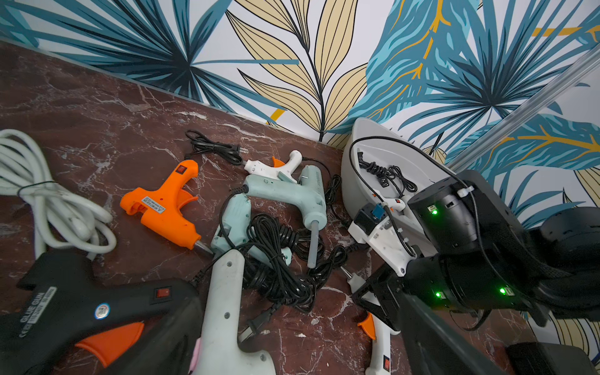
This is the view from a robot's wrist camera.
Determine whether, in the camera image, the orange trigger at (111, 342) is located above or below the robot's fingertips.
below
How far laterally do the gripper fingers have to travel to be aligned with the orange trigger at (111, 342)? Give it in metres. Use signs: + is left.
+0.169
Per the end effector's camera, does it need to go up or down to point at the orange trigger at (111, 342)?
down
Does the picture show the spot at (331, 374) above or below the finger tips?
below
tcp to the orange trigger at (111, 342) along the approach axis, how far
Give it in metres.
0.046
